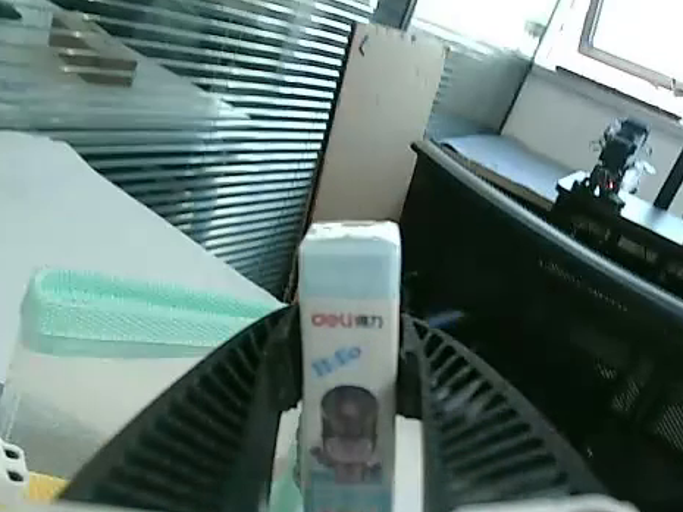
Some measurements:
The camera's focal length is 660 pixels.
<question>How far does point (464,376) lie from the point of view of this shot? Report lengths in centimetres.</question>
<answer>~11.1 centimeters</answer>
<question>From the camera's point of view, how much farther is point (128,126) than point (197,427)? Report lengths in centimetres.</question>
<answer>~85.2 centimeters</answer>
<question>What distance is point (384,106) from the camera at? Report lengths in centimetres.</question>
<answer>~128.8 centimeters</answer>
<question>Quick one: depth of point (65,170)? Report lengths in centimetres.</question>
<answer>~78.5 centimeters</answer>
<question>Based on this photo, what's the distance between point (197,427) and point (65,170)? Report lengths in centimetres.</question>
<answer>~75.7 centimeters</answer>
